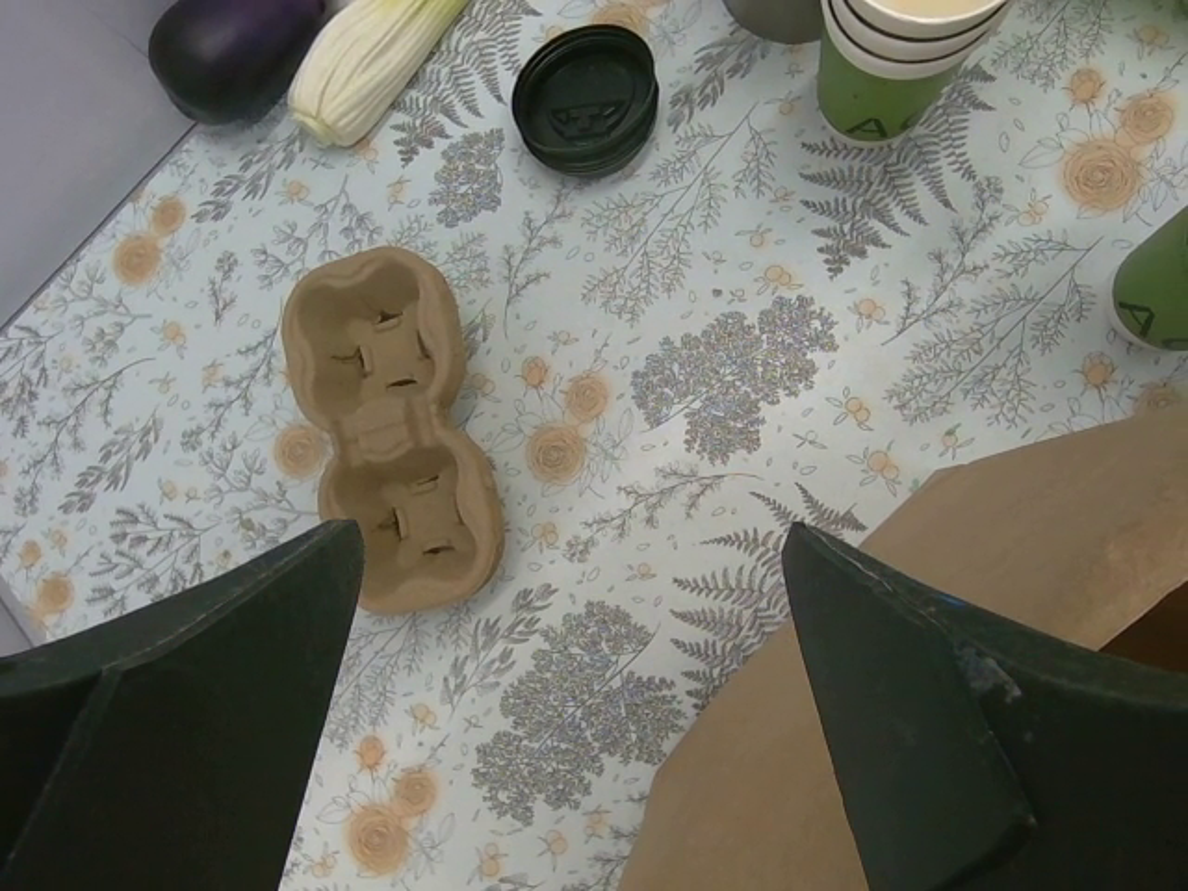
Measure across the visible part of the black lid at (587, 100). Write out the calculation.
True size ≈ 9.5 cm
Opposite edges: (513, 100), (658, 100)
Size in pixels = 658 - 513 = 145 px
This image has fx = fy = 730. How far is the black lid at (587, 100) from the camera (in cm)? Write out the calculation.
Depth = focal length × true size / size in pixels = 730 × 9.5 / 145 = 47.8 cm
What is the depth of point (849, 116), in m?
0.416
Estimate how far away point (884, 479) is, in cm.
43.6
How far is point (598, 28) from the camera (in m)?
0.456
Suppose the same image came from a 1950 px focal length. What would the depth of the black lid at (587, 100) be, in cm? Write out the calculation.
Depth = focal length × true size / size in pixels = 1950 × 9.5 / 145 = 127.8 cm
